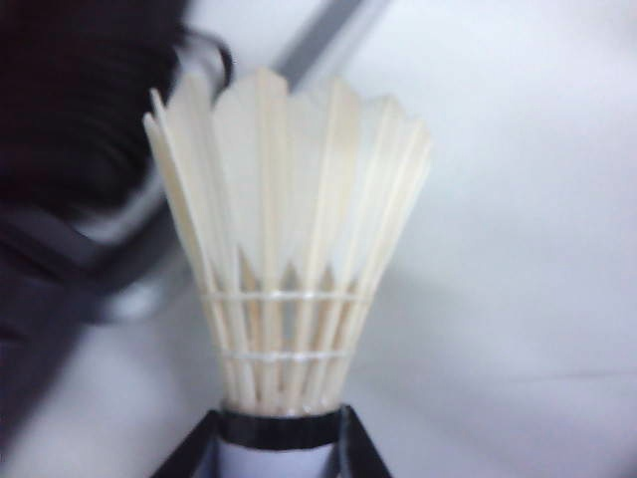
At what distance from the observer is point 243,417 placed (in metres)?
0.088

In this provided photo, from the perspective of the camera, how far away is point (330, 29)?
17.6cm

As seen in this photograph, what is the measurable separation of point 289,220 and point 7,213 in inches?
4.42

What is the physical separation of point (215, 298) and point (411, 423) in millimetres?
68

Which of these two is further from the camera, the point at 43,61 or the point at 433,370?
the point at 43,61

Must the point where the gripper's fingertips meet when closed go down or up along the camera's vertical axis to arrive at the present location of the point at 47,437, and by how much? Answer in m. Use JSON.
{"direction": "down", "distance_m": 0.023}

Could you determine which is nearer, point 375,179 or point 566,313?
point 375,179

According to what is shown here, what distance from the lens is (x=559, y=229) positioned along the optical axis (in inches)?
5.27

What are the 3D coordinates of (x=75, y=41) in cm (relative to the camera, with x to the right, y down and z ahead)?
(-9.0, -7.1, 16.1)

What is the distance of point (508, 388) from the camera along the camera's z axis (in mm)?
120

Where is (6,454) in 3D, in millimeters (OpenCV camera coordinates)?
(-99, 66, 138)

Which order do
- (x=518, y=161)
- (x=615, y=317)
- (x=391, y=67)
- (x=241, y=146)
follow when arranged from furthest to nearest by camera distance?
1. (x=391, y=67)
2. (x=518, y=161)
3. (x=615, y=317)
4. (x=241, y=146)

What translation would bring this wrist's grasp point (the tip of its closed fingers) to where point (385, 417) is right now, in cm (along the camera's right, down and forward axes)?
(2.5, 1.0, 2.8)

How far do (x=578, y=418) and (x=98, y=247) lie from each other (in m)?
0.149

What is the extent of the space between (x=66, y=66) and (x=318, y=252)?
129mm

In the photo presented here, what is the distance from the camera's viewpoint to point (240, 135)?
82 mm

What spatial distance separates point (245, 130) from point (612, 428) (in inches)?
4.43

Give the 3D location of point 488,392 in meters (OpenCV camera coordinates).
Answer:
(0.043, 0.041, 0.121)

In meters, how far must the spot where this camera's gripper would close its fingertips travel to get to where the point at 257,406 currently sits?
0.010

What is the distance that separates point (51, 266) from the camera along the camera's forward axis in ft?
0.431

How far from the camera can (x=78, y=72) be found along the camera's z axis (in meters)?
0.157

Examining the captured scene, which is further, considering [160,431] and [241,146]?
[160,431]

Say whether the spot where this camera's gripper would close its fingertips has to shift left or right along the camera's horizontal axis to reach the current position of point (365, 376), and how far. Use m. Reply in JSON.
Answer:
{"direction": "right", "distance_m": 0.020}

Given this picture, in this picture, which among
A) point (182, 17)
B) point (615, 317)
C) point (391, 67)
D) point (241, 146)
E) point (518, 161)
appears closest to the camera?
point (241, 146)

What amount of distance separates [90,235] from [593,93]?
0.573 ft

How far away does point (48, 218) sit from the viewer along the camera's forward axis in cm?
15.1

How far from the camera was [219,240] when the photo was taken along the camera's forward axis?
84mm
